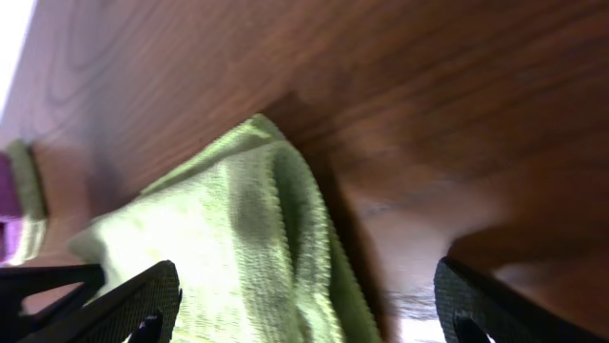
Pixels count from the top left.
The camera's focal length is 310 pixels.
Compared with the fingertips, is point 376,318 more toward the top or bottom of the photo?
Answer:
Point 376,318 is nearer the bottom of the photo than the fingertips.
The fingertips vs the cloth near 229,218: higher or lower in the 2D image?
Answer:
The fingertips are lower in the 2D image.
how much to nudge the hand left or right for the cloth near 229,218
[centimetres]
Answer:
2.7 centimetres to the left, roughly.
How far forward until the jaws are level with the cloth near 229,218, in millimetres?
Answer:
The cloth near 229,218: 25 millimetres.
